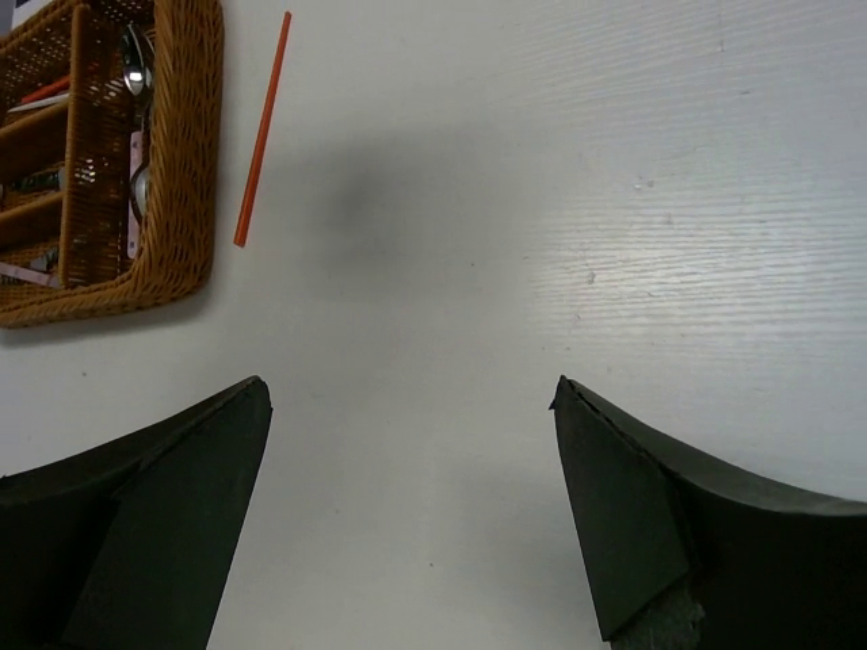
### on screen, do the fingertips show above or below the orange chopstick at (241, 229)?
The fingertips appear below the orange chopstick at (241, 229) in the picture.

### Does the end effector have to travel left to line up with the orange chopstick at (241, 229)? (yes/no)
yes

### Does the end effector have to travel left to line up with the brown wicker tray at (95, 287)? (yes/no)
yes

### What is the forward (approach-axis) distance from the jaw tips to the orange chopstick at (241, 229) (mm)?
244 mm or so.

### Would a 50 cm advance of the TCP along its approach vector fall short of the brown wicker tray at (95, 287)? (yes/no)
no

